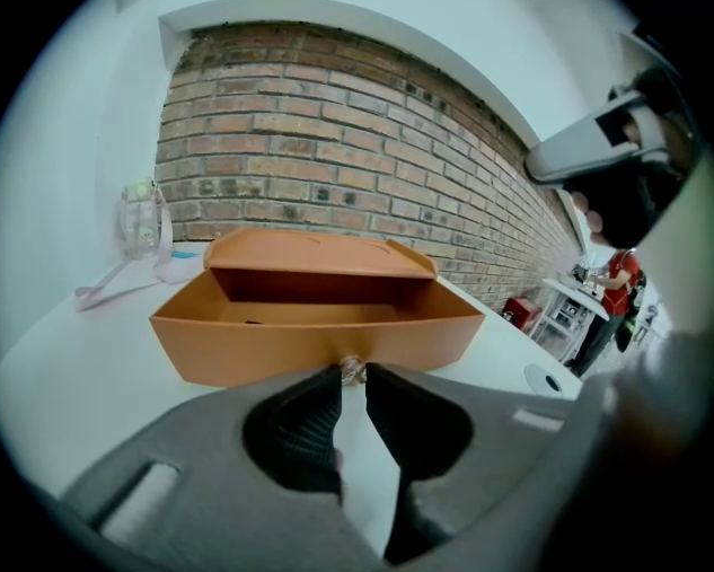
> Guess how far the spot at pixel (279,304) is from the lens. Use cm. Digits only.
18.2
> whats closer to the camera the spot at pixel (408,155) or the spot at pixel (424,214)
spot at pixel (408,155)
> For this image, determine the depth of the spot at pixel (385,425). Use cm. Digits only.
7.7
